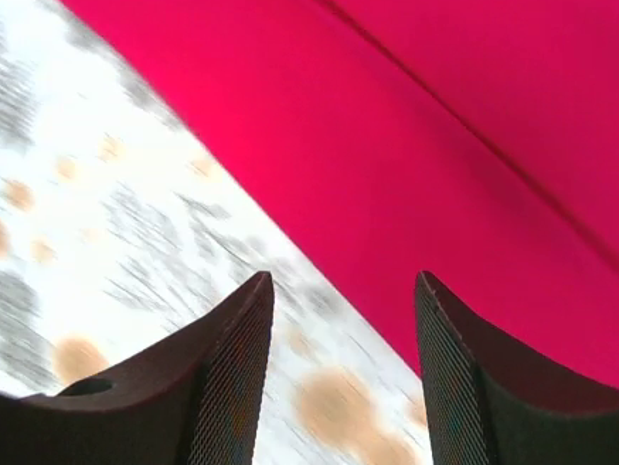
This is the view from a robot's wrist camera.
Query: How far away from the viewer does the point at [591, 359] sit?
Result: Depth: 10 in.
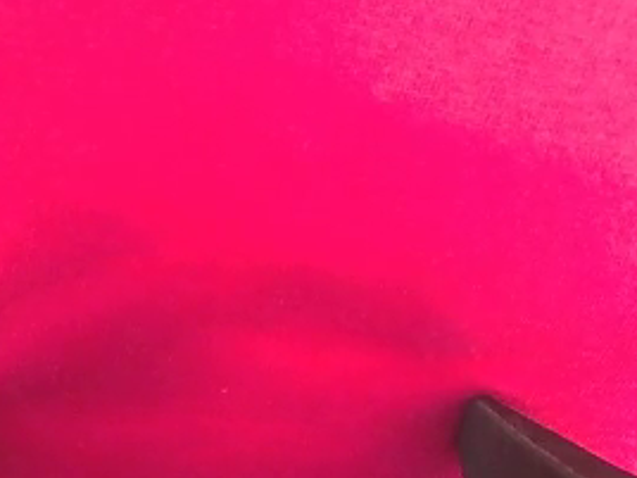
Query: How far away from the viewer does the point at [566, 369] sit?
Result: Depth: 6 in.
